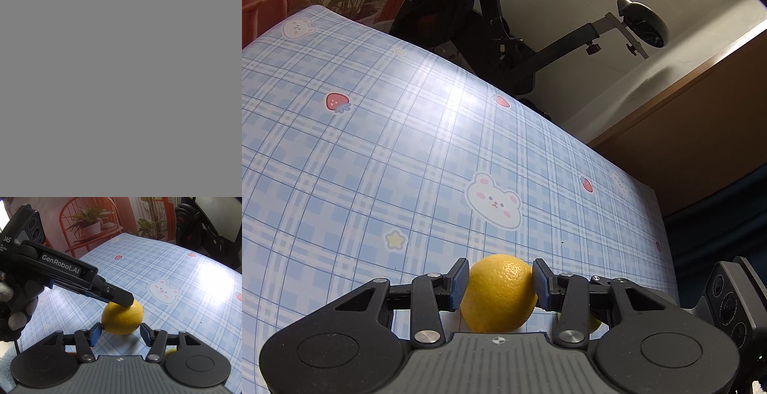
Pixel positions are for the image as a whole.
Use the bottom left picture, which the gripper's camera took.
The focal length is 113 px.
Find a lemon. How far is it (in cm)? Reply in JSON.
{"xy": [122, 319], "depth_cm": 11.9}
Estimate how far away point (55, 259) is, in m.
0.067
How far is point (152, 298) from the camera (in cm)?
19.6
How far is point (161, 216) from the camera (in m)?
0.692
